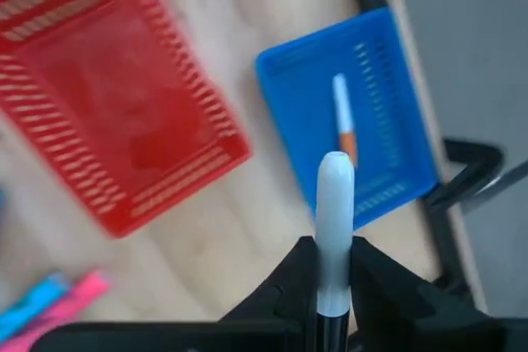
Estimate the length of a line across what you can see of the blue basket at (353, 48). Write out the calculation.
True span ≈ 11.3 cm
Edges: (286, 148), (416, 100)
Apparent span = √((416 − 286)² + (148 − 100)²) = 139 px
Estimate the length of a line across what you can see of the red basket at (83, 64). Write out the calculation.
True span ≈ 11.2 cm
Edges: (22, 132), (179, 33)
Apparent span = √((179 − 22)² + (132 − 33)²) = 186 px
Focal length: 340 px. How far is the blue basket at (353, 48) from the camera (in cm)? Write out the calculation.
Distance = focal length × true span ÷ apparent span = 340 × 11.3 ÷ 139 = 27.6 cm
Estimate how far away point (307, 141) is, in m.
0.310
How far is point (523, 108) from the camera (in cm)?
148.2
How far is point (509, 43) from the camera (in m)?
1.383
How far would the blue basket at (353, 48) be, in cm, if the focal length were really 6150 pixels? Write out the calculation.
Distance = focal length × true span ÷ apparent span = 6150 × 11.3 ÷ 139 = 500.0 cm
